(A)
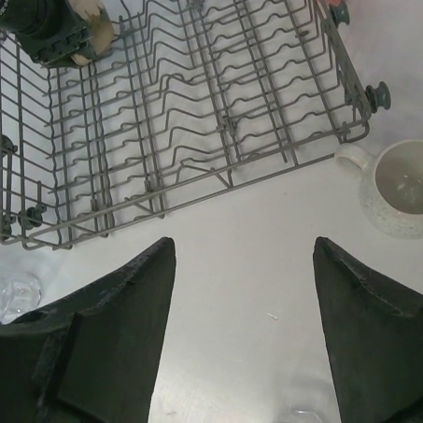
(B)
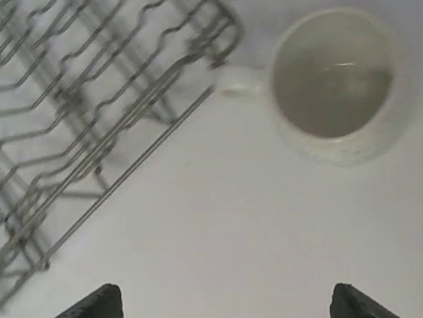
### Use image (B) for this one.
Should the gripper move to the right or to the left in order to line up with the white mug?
Right

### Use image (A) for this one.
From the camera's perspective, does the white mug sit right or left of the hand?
Right

